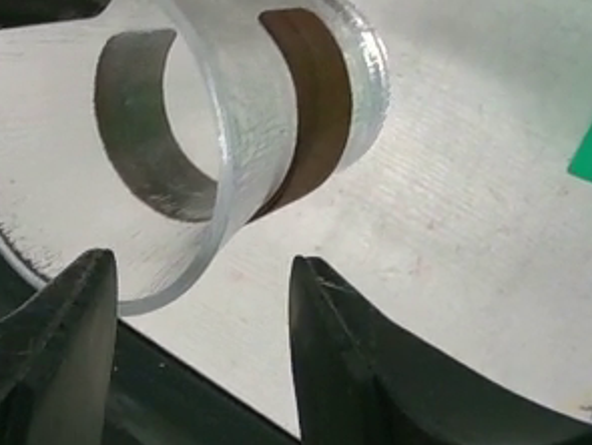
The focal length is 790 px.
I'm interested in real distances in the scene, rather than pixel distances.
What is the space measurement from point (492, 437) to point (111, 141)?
0.172 metres

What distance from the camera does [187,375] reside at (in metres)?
0.470

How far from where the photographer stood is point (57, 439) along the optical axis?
0.091 meters

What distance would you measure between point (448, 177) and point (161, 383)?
0.705ft

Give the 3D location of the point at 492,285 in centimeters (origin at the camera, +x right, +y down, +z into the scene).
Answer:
(9.3, 3.0, 39.3)

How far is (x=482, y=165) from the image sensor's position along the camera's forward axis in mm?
379

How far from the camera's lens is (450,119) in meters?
0.378

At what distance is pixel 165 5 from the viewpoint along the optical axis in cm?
15.9

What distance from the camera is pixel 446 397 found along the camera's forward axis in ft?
0.268

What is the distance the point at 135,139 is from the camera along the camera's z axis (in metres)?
0.225

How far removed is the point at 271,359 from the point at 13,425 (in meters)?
0.380

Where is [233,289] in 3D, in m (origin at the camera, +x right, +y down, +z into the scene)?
(-0.036, 0.037, 0.444)

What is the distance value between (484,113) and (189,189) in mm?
194

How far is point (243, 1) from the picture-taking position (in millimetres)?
197

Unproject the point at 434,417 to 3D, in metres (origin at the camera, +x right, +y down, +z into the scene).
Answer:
(0.012, 0.018, 0.075)

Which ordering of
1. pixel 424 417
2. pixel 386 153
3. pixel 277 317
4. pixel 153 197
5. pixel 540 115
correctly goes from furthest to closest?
pixel 277 317, pixel 386 153, pixel 540 115, pixel 153 197, pixel 424 417

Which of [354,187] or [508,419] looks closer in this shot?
[508,419]

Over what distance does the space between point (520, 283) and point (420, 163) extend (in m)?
0.074

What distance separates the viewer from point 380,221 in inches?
15.92

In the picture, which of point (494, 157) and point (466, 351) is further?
point (466, 351)

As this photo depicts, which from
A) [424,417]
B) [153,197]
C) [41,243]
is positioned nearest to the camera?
[424,417]

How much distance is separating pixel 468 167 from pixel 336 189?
0.219 feet

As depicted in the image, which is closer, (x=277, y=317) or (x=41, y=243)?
(x=41, y=243)
